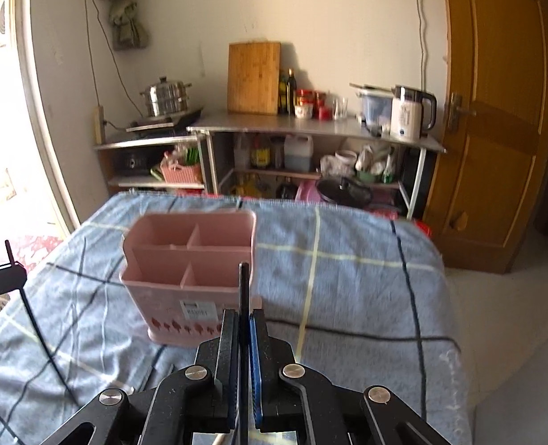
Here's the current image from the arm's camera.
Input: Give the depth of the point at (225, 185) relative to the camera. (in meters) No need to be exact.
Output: Roughly 1.53 m.
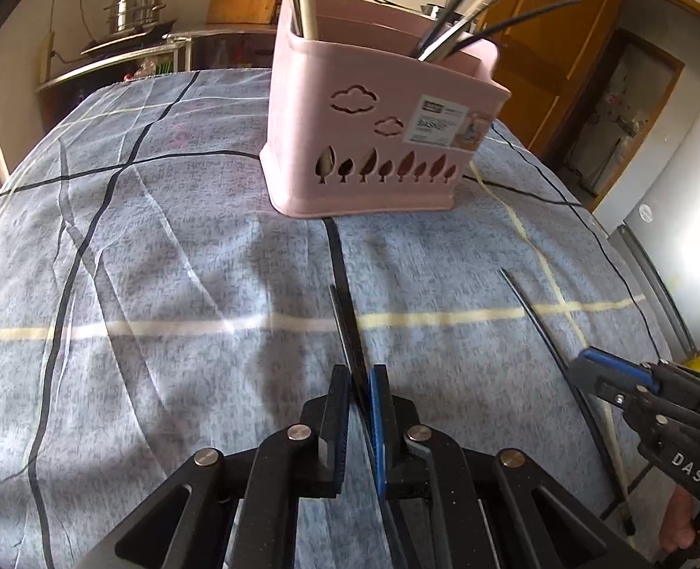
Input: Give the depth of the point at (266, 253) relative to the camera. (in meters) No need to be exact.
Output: Roughly 0.16 m.
